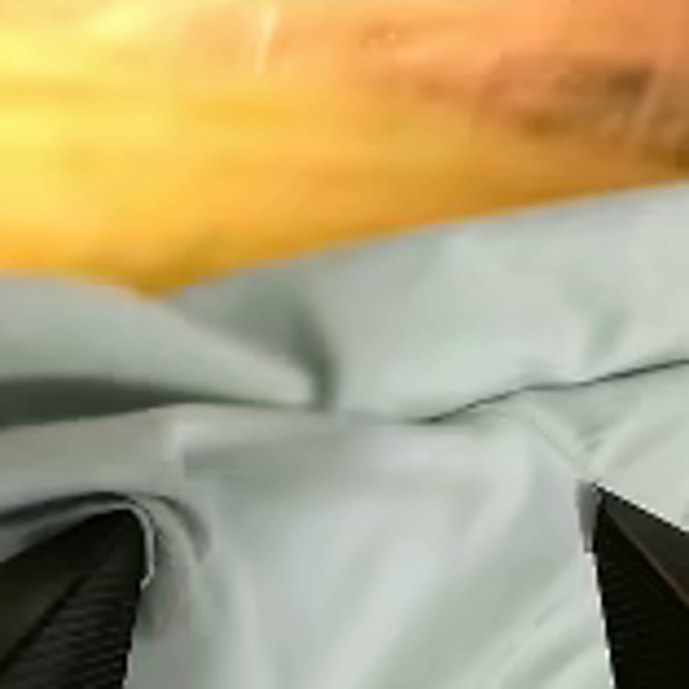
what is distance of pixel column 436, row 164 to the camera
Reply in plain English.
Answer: Depth: 0.229 m.
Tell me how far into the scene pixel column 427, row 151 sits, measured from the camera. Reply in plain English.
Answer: The depth is 0.227 m.
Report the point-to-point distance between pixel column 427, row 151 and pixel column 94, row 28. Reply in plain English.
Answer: That's roughly 0.074 m.
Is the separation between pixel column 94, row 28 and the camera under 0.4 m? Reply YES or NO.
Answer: YES.
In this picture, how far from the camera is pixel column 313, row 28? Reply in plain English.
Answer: The camera is 0.206 m from pixel column 313, row 28.
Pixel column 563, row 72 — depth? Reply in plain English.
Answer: Around 0.234 m.
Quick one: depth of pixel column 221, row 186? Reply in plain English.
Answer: About 0.210 m from the camera.
